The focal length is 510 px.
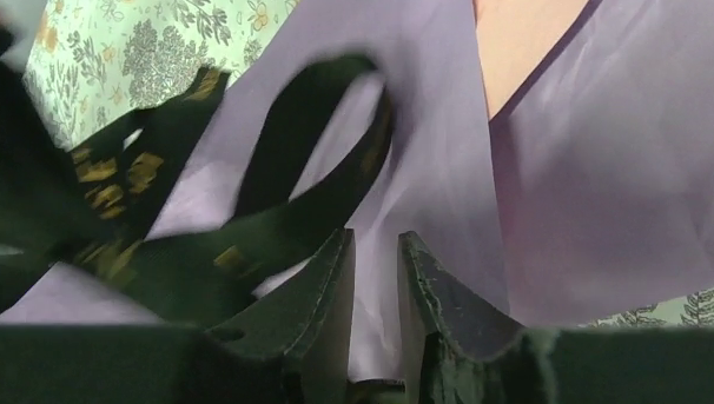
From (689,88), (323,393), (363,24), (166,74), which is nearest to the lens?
(323,393)

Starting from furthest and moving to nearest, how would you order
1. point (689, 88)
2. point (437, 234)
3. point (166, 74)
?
point (166, 74)
point (437, 234)
point (689, 88)

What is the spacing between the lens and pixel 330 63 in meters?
0.191

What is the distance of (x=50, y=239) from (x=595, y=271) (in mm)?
159

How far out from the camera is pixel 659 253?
0.130 metres

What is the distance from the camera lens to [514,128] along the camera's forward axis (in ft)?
0.477

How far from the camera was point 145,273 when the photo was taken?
0.158 metres

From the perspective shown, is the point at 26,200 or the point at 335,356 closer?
the point at 335,356

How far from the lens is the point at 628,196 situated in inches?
5.09

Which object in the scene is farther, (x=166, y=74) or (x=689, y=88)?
(x=166, y=74)

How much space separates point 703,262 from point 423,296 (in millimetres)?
82

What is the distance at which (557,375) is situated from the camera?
0.032 metres

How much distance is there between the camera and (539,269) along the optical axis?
0.149 meters

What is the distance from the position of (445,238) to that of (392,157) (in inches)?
1.54

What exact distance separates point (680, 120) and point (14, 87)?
185mm

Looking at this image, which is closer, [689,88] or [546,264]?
[689,88]

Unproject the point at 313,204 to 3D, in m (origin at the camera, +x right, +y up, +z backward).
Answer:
(-0.014, -0.001, -0.166)

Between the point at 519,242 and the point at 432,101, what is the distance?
5.3 cm

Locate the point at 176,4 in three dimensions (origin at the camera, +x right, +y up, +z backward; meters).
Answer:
(-0.140, 0.154, -0.393)

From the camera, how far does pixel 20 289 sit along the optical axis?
0.463 meters

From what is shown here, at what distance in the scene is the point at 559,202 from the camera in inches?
5.55

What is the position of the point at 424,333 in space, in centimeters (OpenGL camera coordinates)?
(1.1, -2.1, -8.3)
